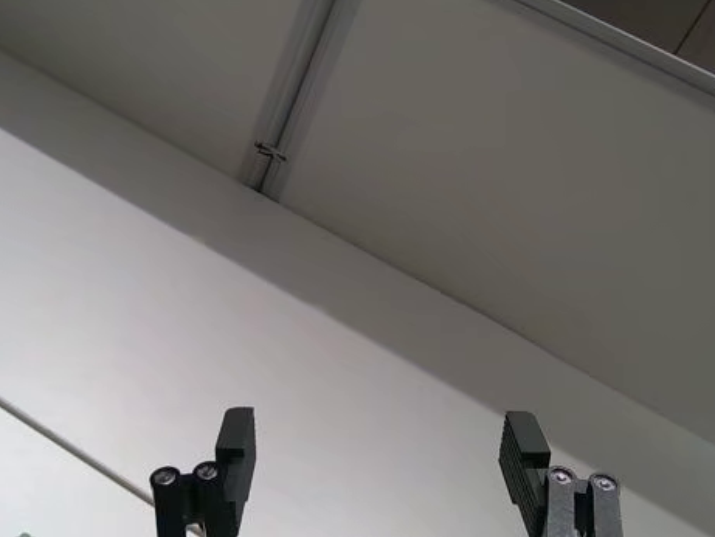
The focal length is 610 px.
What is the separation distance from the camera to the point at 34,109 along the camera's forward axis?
78.3cm

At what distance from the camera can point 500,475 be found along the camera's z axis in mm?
554

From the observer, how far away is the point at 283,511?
41.5cm

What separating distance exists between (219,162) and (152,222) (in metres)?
0.223

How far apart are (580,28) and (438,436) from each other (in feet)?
1.538

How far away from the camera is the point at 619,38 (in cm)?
66.7

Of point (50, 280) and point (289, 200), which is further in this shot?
point (289, 200)

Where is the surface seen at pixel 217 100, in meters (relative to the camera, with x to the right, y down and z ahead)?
(-0.192, -0.232, 0.831)

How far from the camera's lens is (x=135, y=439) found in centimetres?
41.4

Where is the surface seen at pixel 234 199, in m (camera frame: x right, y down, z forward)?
(-0.164, -0.092, 0.810)

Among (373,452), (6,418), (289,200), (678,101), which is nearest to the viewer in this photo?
(6,418)

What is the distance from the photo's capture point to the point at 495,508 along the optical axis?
514 mm

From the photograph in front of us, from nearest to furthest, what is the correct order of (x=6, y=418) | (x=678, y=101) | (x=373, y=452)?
1. (x=6, y=418)
2. (x=373, y=452)
3. (x=678, y=101)

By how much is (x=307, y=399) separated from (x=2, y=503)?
9.88 inches

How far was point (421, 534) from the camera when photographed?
1.483 feet

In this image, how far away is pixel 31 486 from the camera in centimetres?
35.1

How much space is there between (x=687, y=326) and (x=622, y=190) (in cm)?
19.4

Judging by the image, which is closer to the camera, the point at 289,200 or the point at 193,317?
the point at 193,317

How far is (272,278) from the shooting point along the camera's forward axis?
677mm

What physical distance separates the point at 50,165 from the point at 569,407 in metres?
0.659

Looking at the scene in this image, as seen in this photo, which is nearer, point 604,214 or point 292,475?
point 292,475

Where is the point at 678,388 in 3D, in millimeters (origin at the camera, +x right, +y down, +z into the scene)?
(414, 155, 791)

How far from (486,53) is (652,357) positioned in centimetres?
43.7
